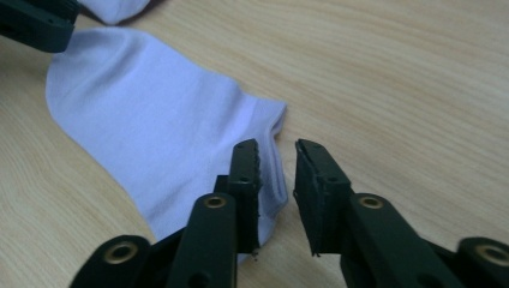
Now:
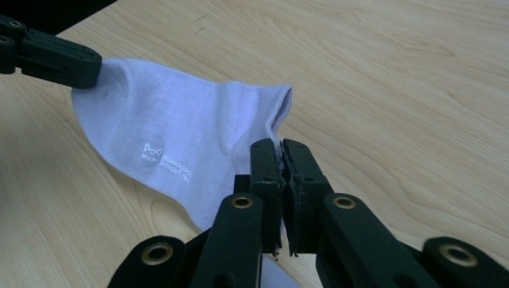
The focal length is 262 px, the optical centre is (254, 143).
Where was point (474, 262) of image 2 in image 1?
on the gripper
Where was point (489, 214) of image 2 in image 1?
out of view
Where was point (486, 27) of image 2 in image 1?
out of view
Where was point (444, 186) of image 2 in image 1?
out of view
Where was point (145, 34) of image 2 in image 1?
out of view
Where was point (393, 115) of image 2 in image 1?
out of view
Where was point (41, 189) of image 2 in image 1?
out of view
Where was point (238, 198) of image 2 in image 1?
on the gripper
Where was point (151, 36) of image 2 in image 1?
out of view
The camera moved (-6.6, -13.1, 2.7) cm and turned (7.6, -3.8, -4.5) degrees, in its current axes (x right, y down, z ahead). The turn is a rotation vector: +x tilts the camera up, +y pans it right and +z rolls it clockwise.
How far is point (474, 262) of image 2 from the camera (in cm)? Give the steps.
Match in image 1: it moves with the camera, so can't triangulate
Depth by eye ≈ 5.2 cm
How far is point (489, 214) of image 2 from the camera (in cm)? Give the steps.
Match in image 1: out of view, so can't triangulate
Depth by eye ≈ 16.8 cm
